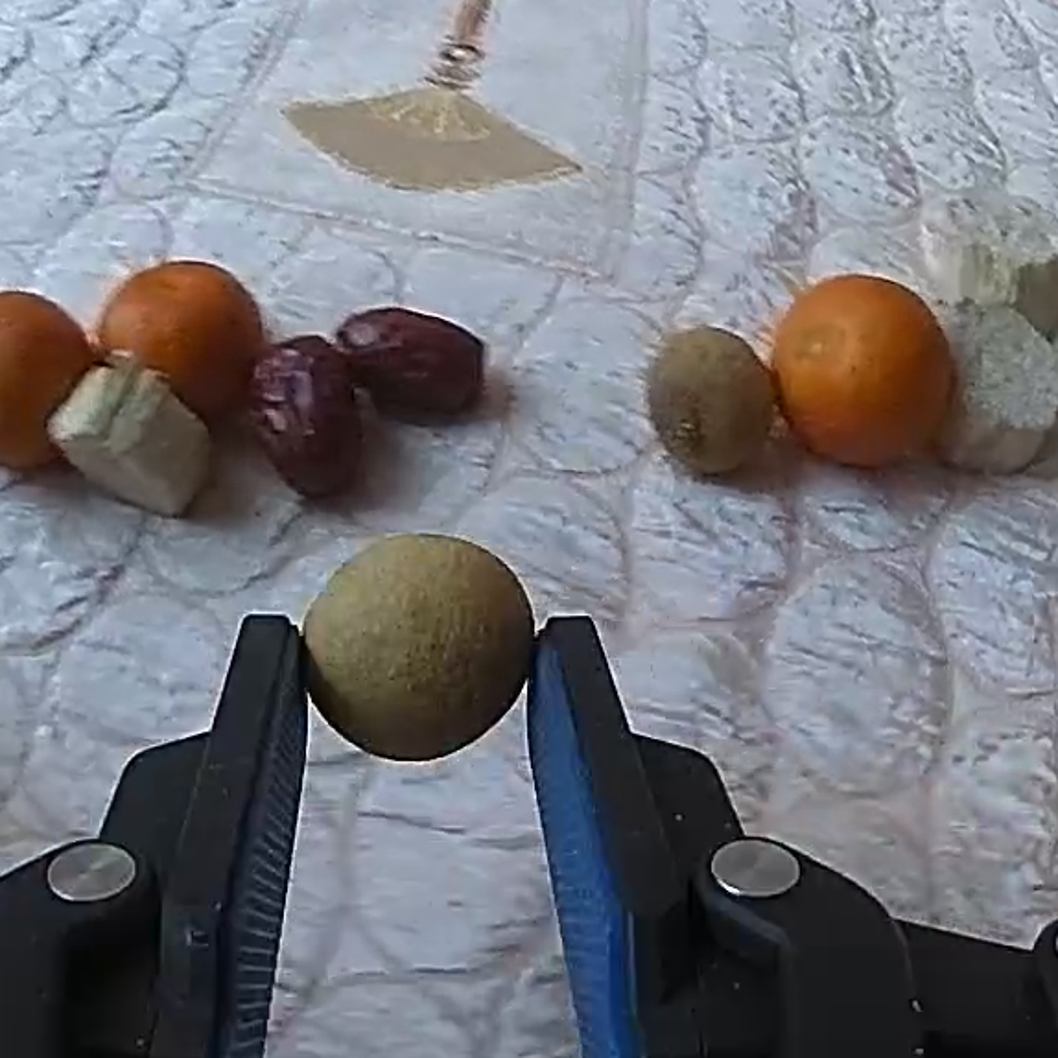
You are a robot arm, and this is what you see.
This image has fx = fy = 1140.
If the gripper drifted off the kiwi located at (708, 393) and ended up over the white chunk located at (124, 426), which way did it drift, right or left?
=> Left.
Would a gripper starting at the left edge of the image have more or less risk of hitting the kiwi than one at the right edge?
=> Less.
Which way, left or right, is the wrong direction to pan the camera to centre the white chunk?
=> Right.
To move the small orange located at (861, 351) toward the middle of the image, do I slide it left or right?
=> Left.
